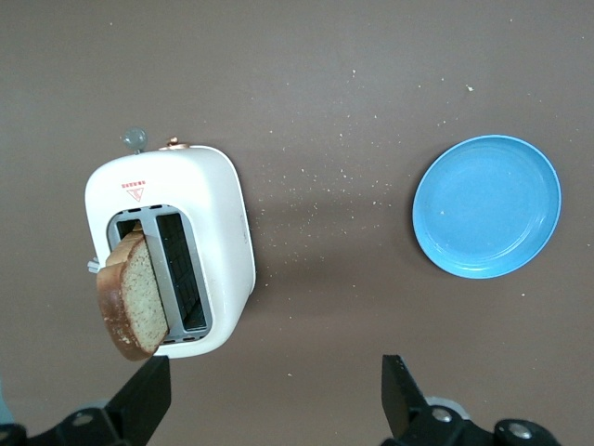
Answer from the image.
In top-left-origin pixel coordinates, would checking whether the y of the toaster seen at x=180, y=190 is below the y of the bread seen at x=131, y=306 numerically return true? Yes.
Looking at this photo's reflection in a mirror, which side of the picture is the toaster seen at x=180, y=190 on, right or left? Right.
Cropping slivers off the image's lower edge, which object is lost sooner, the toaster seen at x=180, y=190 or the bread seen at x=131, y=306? The bread.
